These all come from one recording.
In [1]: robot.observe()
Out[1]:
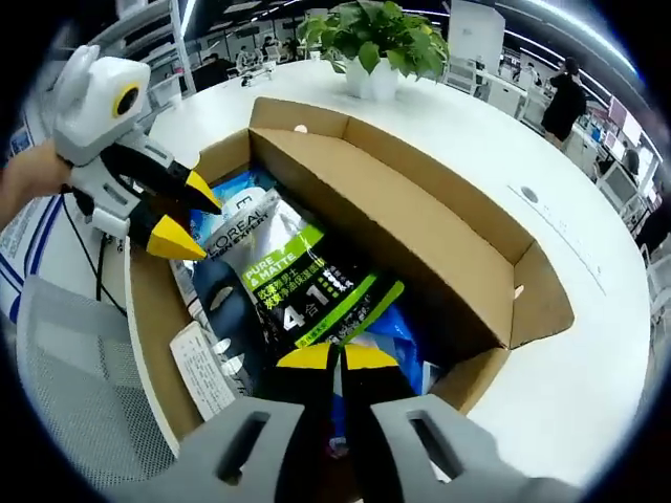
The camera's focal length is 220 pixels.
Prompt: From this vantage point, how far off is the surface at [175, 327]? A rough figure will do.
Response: Approximately 126 mm

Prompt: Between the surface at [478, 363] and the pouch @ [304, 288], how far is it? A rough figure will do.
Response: Approximately 112 mm

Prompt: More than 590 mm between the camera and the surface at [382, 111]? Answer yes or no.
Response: No

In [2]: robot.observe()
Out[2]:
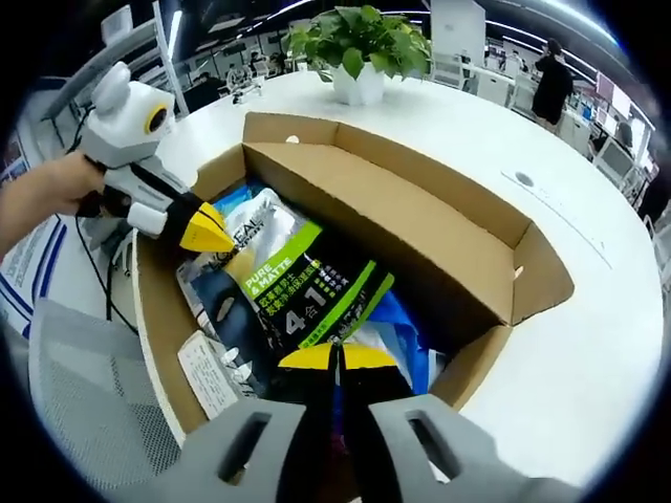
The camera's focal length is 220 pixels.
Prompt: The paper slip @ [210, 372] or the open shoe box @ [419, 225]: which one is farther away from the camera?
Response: The open shoe box

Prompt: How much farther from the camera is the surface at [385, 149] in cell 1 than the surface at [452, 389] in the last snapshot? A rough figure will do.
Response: 191 mm

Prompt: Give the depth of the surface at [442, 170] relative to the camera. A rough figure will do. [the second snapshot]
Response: Approximately 219 mm

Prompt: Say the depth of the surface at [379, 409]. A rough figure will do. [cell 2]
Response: Approximately 52 mm

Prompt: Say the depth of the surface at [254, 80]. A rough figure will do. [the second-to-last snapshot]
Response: Approximately 751 mm

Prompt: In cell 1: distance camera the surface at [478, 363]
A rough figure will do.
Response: Approximately 82 mm

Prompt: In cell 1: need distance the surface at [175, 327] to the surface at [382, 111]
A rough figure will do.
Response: Approximately 533 mm

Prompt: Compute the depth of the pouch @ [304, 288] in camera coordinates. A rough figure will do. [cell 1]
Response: Approximately 140 mm

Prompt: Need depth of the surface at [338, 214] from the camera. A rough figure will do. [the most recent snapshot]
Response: Approximately 147 mm

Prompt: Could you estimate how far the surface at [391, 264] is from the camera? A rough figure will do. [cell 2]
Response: Approximately 128 mm

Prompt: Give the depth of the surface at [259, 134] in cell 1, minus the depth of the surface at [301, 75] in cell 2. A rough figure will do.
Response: -876 mm

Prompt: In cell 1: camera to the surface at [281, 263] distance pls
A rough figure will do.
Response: Approximately 156 mm

